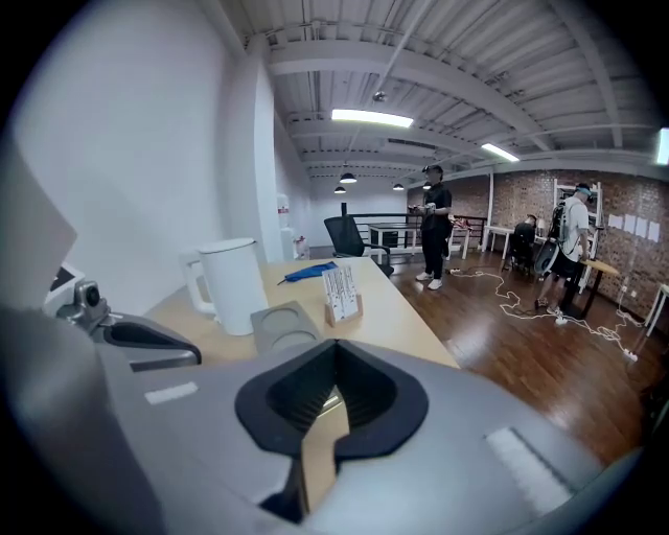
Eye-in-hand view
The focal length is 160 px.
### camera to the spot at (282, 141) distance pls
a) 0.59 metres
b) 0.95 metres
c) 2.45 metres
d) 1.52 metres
c

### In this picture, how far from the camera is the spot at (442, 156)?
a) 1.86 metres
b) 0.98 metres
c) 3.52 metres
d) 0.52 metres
c

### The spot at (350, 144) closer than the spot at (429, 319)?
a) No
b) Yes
a

